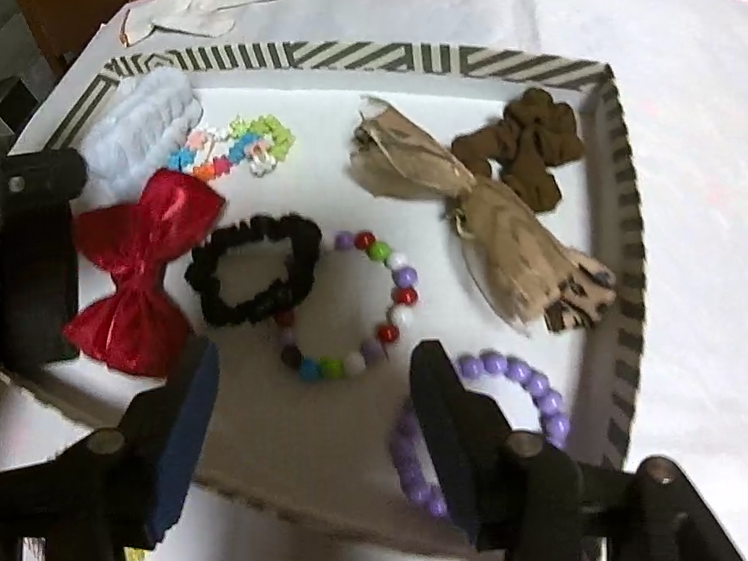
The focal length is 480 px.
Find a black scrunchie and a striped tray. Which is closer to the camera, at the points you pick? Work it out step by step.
Black scrunchie: at (289, 290), depth ≈ 19.9 cm
Striped tray: at (446, 87), depth ≈ 25.2 cm
Comparison: 19.9 < 25.2
Closer: black scrunchie
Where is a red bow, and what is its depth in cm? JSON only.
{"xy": [136, 332], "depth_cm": 20.9}
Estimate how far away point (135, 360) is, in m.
0.204
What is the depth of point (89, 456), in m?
0.072
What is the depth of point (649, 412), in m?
0.146
